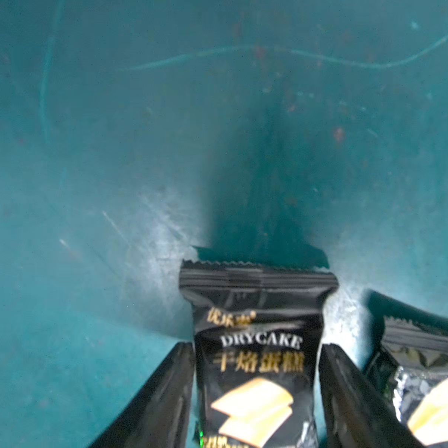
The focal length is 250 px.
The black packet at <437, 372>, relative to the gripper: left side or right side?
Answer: Right.
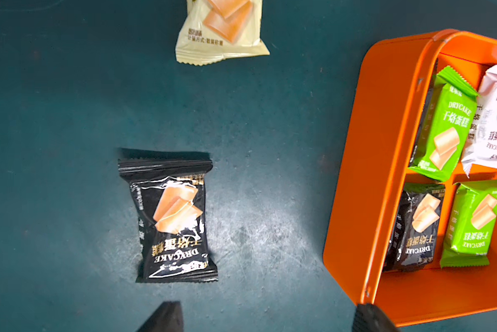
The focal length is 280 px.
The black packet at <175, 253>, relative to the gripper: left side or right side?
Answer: Left.
